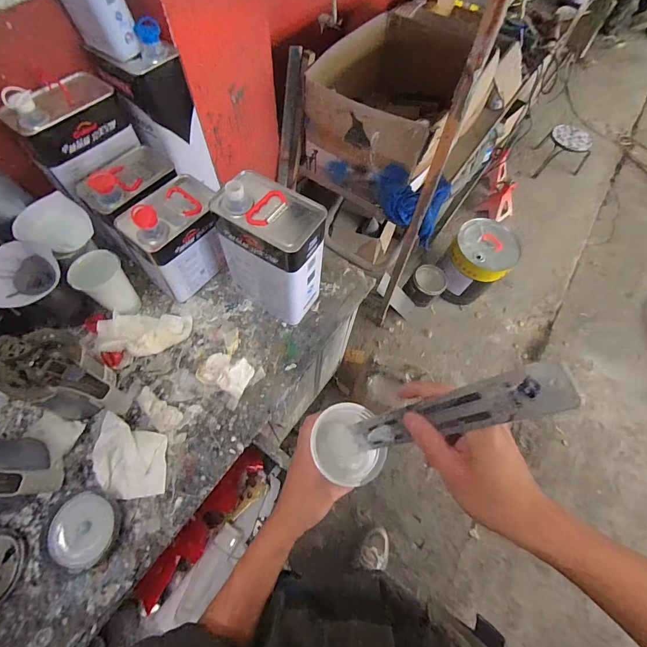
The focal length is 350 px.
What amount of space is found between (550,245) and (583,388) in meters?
0.75

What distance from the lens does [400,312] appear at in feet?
5.29

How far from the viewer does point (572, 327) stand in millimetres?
1647

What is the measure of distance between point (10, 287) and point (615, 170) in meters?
2.85

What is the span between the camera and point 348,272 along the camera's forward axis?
782mm

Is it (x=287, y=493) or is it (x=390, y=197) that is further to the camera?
(x=390, y=197)

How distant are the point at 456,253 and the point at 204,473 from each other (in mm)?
1223

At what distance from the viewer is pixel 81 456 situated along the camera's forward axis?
59.2 centimetres

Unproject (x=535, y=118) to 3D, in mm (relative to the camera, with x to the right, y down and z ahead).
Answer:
(1385, -1355, 2159)

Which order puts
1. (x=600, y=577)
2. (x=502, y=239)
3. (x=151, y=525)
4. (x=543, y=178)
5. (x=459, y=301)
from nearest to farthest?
(x=600, y=577) < (x=151, y=525) < (x=502, y=239) < (x=459, y=301) < (x=543, y=178)

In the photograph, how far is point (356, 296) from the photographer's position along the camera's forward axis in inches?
29.73

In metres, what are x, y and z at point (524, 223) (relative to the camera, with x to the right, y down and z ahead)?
(1.072, -0.551, 1.825)

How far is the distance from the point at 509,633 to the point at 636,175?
2357 millimetres

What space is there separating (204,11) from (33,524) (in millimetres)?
933

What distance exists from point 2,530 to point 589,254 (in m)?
2.30

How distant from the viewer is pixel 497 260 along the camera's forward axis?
1.40 metres

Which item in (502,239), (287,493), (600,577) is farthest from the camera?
(502,239)

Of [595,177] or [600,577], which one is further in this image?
[595,177]

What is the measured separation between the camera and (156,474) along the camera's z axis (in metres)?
0.59

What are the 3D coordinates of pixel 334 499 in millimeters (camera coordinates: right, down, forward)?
(12, 200, 431)

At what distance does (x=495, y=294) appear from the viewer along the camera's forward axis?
1667 mm

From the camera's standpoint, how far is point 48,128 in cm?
54.7

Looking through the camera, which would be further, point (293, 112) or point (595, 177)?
point (595, 177)
